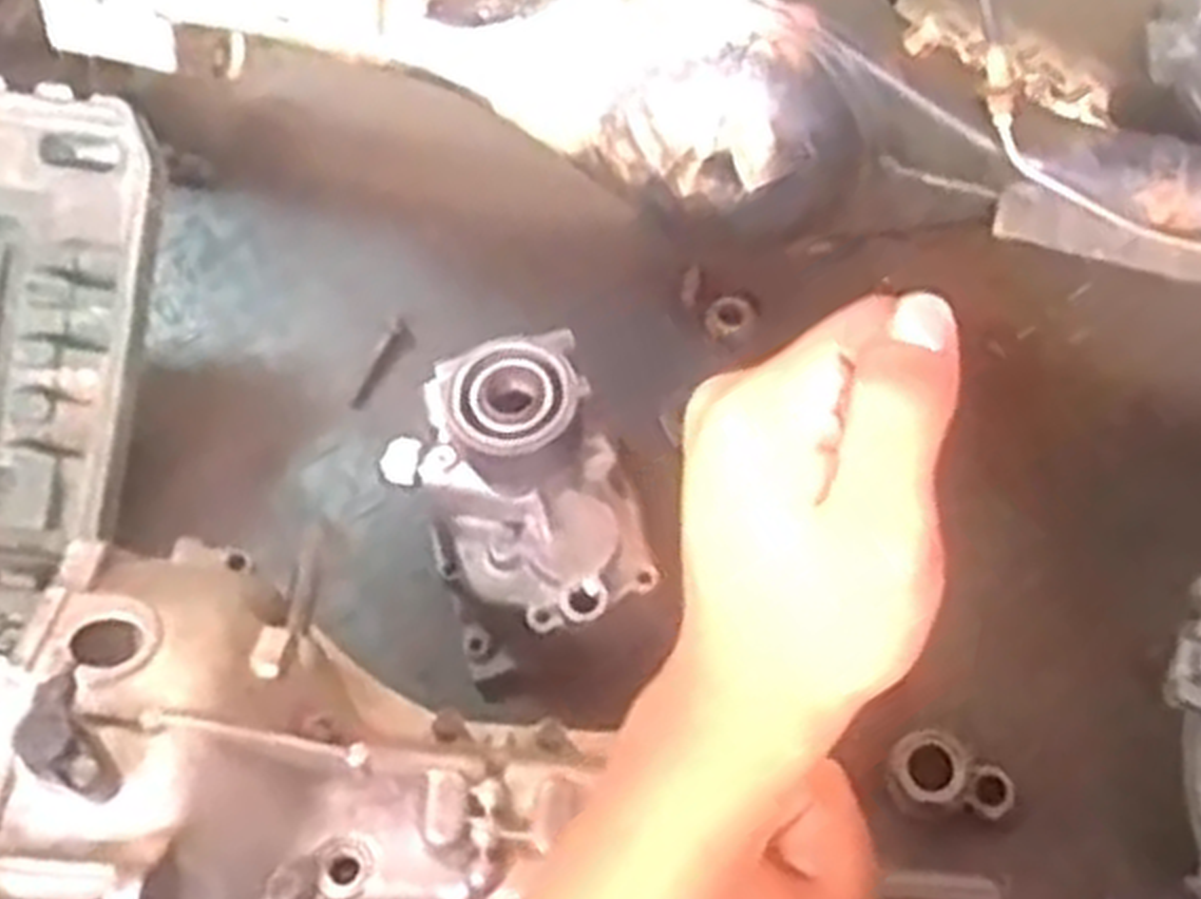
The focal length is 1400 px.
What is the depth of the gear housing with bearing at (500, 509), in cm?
83.0
